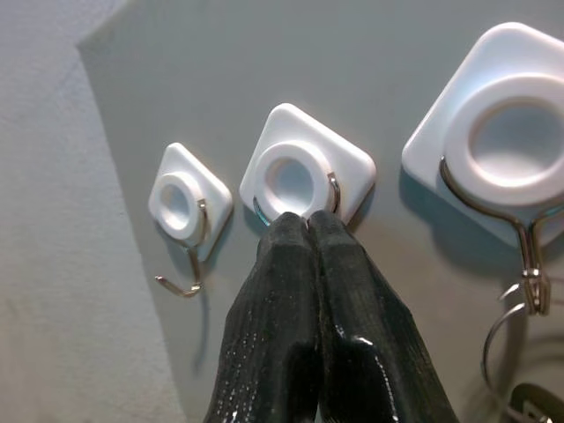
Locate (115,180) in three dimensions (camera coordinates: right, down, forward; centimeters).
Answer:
(-8.9, -1.4, 19.1)

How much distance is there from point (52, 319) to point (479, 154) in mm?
321

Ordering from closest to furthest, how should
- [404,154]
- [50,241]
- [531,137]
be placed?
[531,137], [404,154], [50,241]

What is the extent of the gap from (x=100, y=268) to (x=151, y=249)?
6.1cm

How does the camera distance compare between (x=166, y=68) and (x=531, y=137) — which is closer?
(x=531, y=137)

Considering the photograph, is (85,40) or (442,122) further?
(85,40)

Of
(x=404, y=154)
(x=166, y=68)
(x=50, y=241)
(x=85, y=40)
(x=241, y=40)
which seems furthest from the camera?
(x=50, y=241)

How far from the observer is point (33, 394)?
343mm

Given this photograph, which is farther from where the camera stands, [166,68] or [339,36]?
[166,68]

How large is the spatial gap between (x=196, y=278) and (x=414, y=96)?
119 millimetres

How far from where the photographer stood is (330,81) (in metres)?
0.109

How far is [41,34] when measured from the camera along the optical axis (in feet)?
0.691

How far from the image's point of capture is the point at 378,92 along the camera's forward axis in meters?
0.101

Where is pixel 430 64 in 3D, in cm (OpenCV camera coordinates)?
(3.8, -3.7, 9.1)

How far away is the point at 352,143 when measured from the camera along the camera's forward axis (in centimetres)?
10.7

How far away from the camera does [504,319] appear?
0.091 m

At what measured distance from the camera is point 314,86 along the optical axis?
11.2 cm

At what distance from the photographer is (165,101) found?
6.10 inches

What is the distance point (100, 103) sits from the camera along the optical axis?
0.612 feet

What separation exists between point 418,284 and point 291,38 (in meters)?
0.086

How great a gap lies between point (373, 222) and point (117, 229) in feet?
0.496

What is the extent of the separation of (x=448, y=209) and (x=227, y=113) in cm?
8.4

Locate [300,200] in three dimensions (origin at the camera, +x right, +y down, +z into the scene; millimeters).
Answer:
(6, -2, 118)
